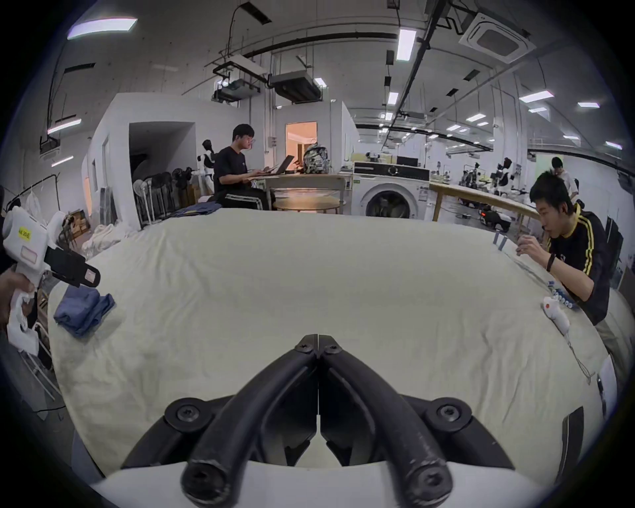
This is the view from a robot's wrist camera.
[request] How far off is the surface at <258, 367> from whoever took this picture?
[reply] I'd estimate 225 mm.
[request] what's the real distance the surface at <466, 178> to the surface at <237, 191>
[reply] I get 7305 mm.
[request] Distance from camera: which is greater, the surface at <237, 191> or the surface at <407, 151>?
[reply] My answer is the surface at <407, 151>.
[request] If I drew a straight line from the surface at <258, 367> to the surface at <407, 151>, how long would it be?
[reply] Around 8633 mm, point to point.
[request] What's the range from the camera to the surface at <461, 250>?
[reply] It's 547 mm away.
[request] distance camera the surface at <466, 178>
[reply] Roughly 5015 mm from the viewpoint.
[request] What is the depth value of the surface at <243, 302>?
[reply] I'd say 345 mm.
